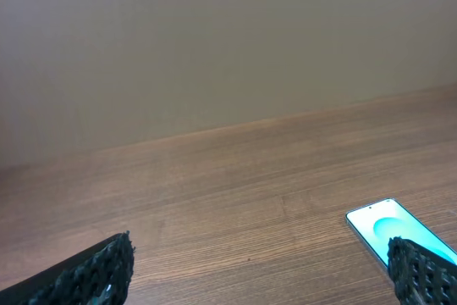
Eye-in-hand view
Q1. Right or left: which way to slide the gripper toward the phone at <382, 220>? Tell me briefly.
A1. Right.

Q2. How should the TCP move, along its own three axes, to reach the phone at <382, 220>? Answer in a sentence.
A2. The gripper should go 13.4 centimetres to the right, 13.8 centimetres down and 18.1 centimetres forward.

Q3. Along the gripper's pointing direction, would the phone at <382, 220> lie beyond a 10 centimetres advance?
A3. yes

